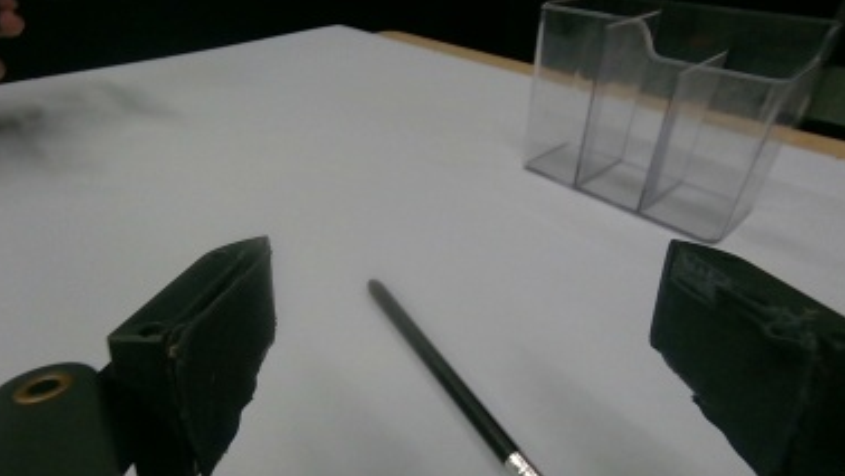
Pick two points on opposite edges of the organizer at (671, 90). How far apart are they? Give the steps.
Actual span ≈ 13.1 cm
Edge pixels: (530, 100), (783, 132)
Span in the image = √((783 - 530)² + (132 - 100)²) = 255 px
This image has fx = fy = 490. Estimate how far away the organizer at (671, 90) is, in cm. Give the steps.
Distance from the camera = focal length · actual span / span in the image = 490 · 13.1 / 255 = 25.2 cm
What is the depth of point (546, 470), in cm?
15.4
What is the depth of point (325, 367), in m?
0.189
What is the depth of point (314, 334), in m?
0.204
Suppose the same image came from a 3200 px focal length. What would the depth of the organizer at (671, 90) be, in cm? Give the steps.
Distance from the camera = focal length · actual span / span in the image = 3200 · 13.1 / 255 = 164.4 cm
